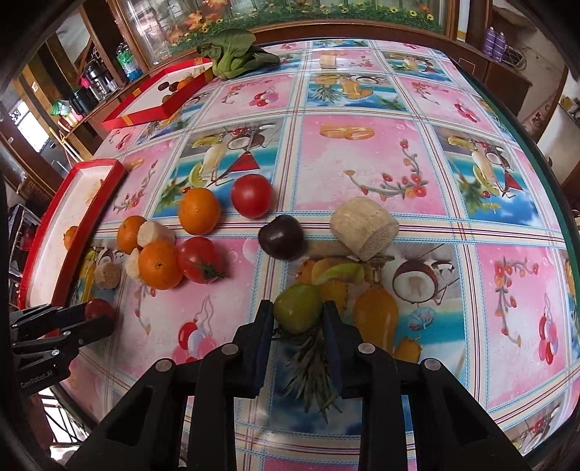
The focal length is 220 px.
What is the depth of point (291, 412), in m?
0.106
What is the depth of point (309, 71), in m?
0.277
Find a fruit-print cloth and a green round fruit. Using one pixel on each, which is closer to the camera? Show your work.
Fruit-print cloth: at (391, 126), depth ≈ 19.4 cm
Green round fruit: at (299, 304), depth ≈ 11.3 cm
Compare the depths: 11.3 < 19.4
Answer: green round fruit
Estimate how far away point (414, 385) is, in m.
0.062
